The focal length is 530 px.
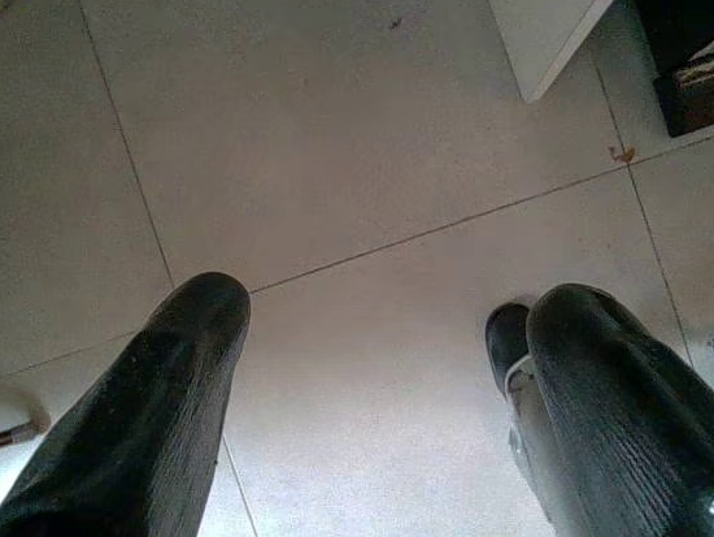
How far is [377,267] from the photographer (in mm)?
634

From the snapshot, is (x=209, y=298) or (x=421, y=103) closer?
(x=209, y=298)

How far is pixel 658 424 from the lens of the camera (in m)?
0.065

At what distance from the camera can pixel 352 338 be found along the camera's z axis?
64.0 cm

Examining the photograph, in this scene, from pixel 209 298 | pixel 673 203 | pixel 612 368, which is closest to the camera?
pixel 612 368

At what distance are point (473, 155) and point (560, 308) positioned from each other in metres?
0.556

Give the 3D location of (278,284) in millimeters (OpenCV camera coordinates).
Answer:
(-97, 20, 652)

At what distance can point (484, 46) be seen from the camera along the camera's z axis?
0.622 m

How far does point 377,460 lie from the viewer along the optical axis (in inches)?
25.36

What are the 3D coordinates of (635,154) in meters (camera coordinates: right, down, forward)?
(0.322, -0.132, 0.610)

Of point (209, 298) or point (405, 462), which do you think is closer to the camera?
point (209, 298)

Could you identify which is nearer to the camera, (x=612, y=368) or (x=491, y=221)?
(x=612, y=368)

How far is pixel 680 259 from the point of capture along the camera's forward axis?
608 mm

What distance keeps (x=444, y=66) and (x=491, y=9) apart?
81 mm

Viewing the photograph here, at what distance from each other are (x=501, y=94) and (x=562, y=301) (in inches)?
22.95

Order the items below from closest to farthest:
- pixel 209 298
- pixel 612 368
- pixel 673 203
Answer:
1. pixel 612 368
2. pixel 209 298
3. pixel 673 203

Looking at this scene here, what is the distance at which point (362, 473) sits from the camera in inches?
25.49

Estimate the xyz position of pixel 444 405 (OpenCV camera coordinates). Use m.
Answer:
(0.105, 0.164, 0.631)

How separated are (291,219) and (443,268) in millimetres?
193

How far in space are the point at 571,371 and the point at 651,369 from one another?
0.014 metres

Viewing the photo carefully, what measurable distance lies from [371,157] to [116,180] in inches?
13.15

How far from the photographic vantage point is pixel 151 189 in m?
0.674

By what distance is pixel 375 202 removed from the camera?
0.636m
